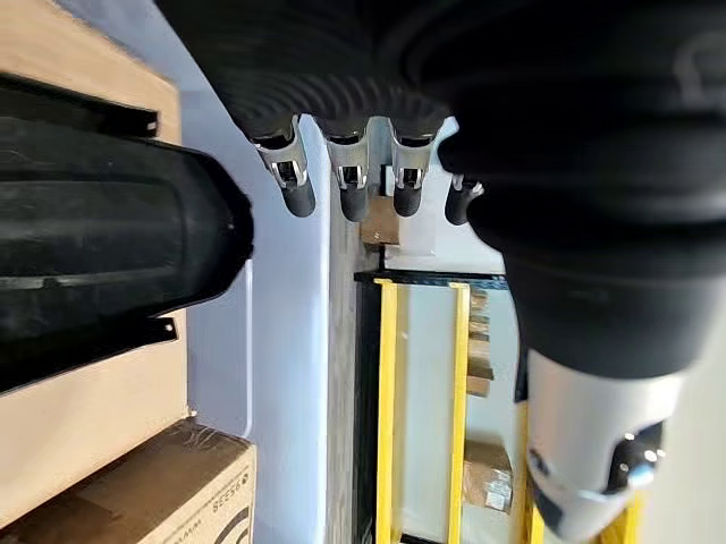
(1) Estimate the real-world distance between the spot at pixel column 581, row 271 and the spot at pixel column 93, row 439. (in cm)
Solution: 32.4 centimeters
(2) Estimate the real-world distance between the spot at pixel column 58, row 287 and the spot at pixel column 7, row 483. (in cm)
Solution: 12.2 centimeters
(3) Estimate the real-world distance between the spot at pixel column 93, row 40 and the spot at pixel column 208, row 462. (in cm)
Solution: 30.6 centimeters
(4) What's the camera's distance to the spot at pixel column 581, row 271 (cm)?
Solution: 5.3 centimeters
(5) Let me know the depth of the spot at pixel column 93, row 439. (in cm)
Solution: 25.4 centimeters
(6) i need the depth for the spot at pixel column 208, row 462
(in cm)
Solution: 30.1 centimeters
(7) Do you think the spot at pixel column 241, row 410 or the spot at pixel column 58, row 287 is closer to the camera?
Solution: the spot at pixel column 58, row 287
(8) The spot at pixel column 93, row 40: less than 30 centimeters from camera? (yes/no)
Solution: yes
